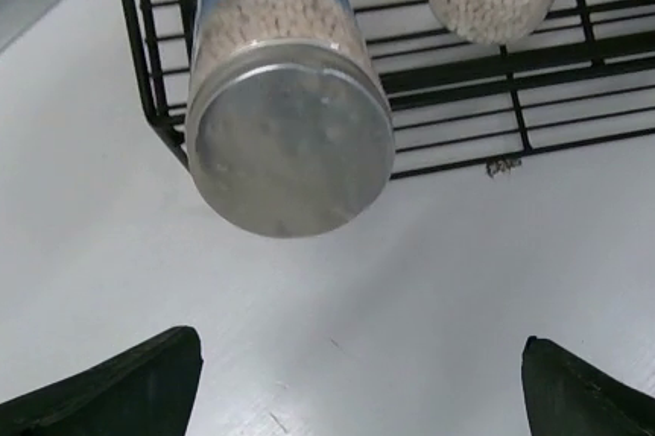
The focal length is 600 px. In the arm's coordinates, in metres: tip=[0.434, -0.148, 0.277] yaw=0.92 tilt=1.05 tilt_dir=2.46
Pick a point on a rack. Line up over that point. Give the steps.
Rack: at (531, 97)
Spot straight below the gripper: (355, 367)
Gap right in the picture ≈ 0.126 m
Gap up in the picture ≈ 0.196 m
Picture right, in the arm's axes = (cos(yaw), sin(yaw)) = (cos(0.92), sin(0.92)) = (0.606, 0.796)
Picture up, in the arm's axes = (-sin(yaw), cos(yaw)) = (-0.796, 0.606)
Move = gap right * picture right + gap up * picture up = 0.126 * (0.606, 0.796) + 0.196 * (-0.796, 0.606) = (-0.080, 0.219) m
Target = tip + move = (0.434, -0.148) + (-0.080, 0.219) = (0.354, 0.071) m
Distance to move = sqrt((-0.080)^2 + 0.219^2) = 0.233 m
Lined up already (within 0.02 m)? 0.233 >= 0.02, so no
